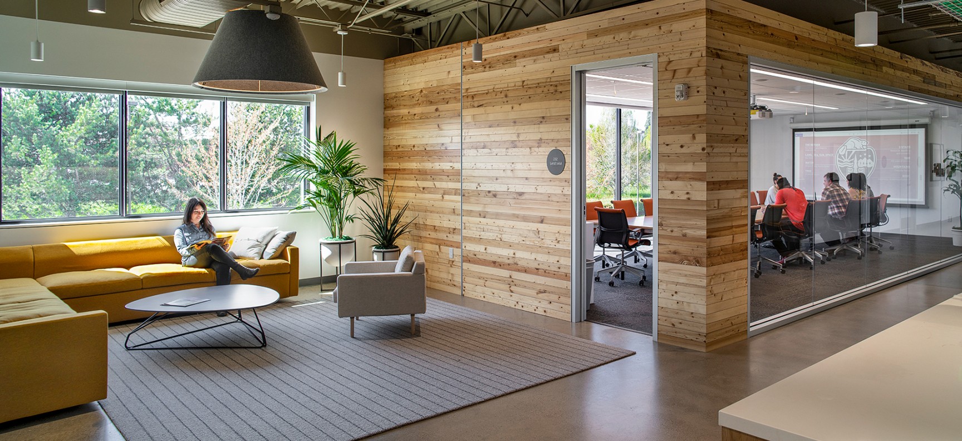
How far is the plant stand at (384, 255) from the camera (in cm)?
793.8
